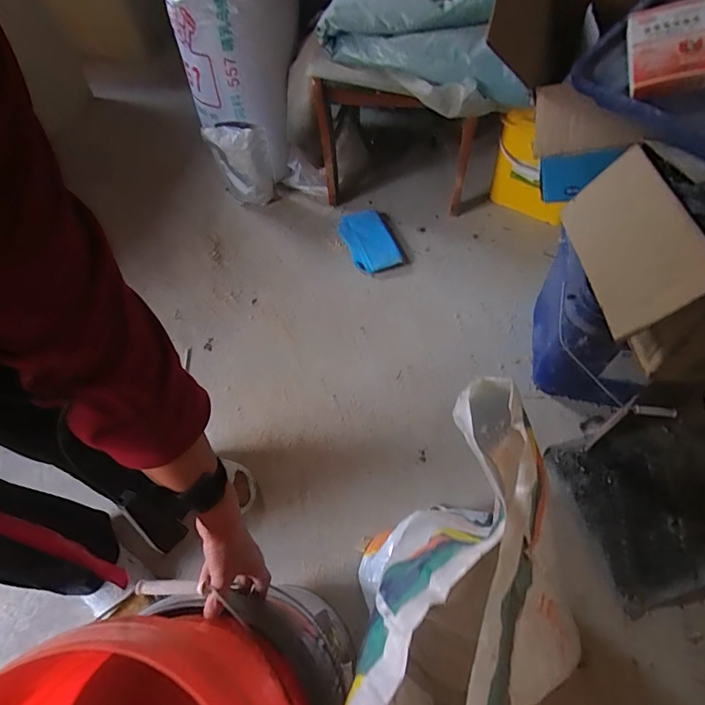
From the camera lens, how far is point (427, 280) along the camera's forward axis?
1.232 meters

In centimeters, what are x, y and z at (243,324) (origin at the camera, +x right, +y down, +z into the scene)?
(-30.2, -7.8, 118.1)

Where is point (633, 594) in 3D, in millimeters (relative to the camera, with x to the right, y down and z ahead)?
(514, 443, 780)

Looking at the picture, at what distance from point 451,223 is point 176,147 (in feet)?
3.476

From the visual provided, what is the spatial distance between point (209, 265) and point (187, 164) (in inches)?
19.57

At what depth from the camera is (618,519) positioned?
0.835 m

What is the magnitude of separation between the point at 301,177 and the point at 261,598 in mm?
1272

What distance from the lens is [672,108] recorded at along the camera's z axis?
2.310ft

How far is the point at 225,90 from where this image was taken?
139.7 centimetres

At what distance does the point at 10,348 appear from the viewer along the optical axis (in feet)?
0.873

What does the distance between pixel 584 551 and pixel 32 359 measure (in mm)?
932

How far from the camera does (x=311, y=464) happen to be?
959 millimetres

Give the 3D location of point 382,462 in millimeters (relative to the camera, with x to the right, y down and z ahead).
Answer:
(65, 242, 944)

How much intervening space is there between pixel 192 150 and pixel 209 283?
621 millimetres

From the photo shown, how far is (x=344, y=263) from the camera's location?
1.312 meters

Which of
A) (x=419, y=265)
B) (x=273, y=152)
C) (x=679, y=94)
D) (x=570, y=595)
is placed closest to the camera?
(x=679, y=94)

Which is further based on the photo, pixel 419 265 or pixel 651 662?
pixel 419 265

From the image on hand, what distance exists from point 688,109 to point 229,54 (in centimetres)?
127.1

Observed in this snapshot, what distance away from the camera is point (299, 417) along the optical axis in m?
1.021

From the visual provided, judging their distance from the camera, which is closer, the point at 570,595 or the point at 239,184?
the point at 570,595

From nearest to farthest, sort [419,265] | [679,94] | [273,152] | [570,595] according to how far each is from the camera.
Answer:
[679,94] < [570,595] < [419,265] < [273,152]

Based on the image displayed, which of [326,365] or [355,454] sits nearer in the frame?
[355,454]

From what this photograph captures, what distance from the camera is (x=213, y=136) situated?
1.321m
